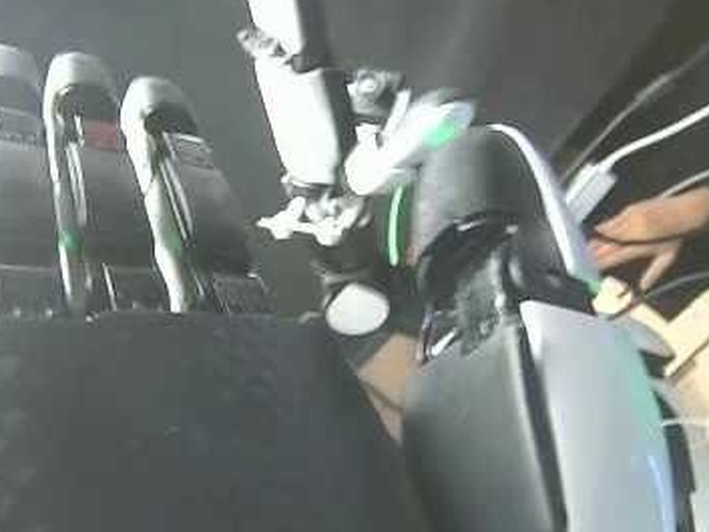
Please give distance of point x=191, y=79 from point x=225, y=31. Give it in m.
0.074 m
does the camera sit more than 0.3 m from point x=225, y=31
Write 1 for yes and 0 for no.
1
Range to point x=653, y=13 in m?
Somewhere near 0.909 m.
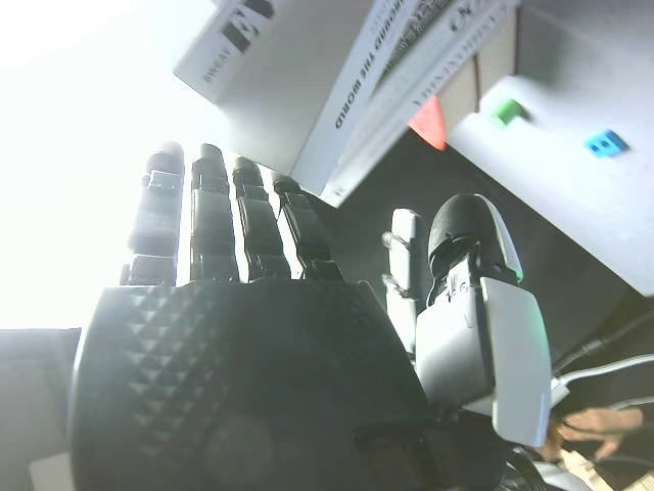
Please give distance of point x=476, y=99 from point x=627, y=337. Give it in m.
0.825 m
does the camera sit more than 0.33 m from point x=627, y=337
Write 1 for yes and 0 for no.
1
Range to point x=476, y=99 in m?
Somewhere near 0.344 m.
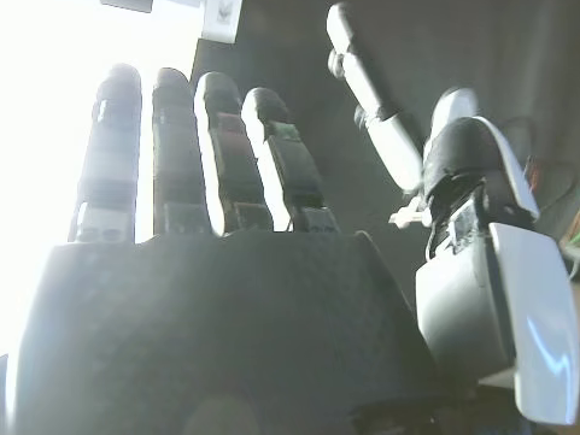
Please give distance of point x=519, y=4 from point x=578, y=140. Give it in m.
0.305 m
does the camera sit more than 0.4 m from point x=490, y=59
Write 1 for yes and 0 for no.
1
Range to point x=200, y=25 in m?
Somewhere near 0.264 m.
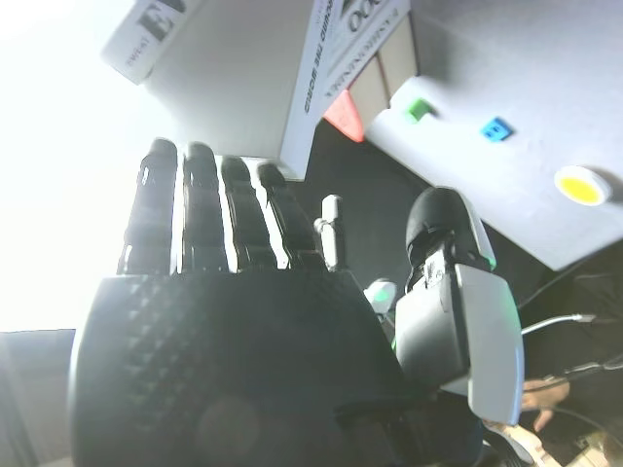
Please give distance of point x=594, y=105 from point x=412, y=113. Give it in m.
0.231 m
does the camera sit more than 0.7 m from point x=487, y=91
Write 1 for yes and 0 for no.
0
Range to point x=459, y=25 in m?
Somewhere near 0.280 m.
